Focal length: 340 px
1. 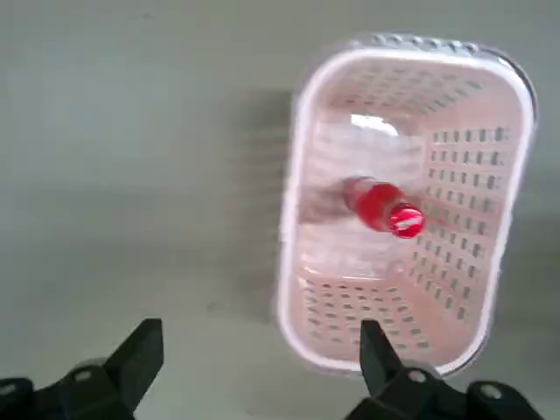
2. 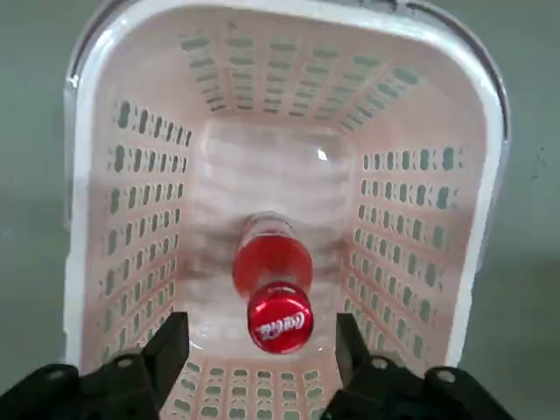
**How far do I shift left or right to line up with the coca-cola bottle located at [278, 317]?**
right 7 millimeters

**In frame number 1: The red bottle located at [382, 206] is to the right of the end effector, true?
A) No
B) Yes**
B) Yes

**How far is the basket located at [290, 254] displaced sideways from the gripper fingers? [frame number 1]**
right 14 millimeters

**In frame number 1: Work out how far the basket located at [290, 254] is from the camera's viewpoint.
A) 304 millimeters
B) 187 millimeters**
A) 304 millimeters

